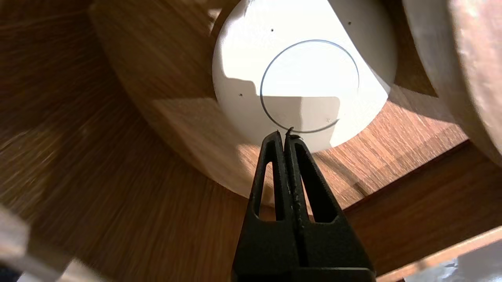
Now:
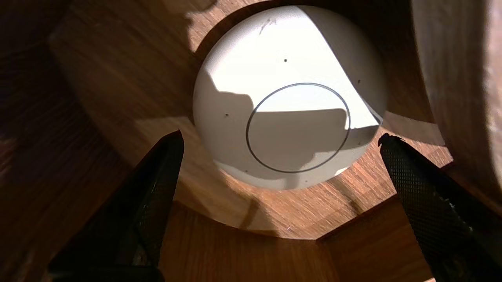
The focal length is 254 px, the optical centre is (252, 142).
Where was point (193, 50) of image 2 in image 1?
[215, 18]
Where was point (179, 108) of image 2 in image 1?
[201, 75]
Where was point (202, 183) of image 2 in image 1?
[221, 152]
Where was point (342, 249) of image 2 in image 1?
[356, 225]
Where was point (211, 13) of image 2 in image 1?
out of view
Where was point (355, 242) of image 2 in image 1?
[368, 218]
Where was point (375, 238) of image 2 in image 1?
[389, 214]
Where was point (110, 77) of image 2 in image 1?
[140, 44]
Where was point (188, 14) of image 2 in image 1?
out of view
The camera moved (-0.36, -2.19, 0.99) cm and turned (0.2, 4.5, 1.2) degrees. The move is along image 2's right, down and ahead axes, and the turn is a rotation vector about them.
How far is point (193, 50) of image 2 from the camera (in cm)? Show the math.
Match in image 1: (215, 18)
Lens distortion: small
With the camera's turn undone = (215, 18) rotated by (-0.2, -4.5, -1.2) degrees = (192, 18)
Disparity in y = 18 - 50 = -32 px
Pixels from centre = 18 - 142 = -124 px
Depth = (focal length · move down - pixels from centre · move ahead) / disparity = (254 · (-2.19) - (-124) · 0.99) / (-32) = (-556.26 - (-122.76)) / (-32) = -433.5 / (-32) = 13.5 cm
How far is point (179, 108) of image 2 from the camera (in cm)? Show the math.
Match in image 1: (201, 75)
Lens distortion: small
With the camera's turn undone = (201, 75) rotated by (-0.2, -4.5, -1.2) degrees = (179, 76)
Disparity in y = 76 - 108 = -32 px
Pixels from centre = 76 - 142 = -66 px
Depth = (focal length · move down - pixels from centre · move ahead) / disparity = (254 · (-2.19) - (-66) · 0.99) / (-32) = (-556.26 - (-65.34)) / (-32) = -490.92 / (-32) = 15.3 cm
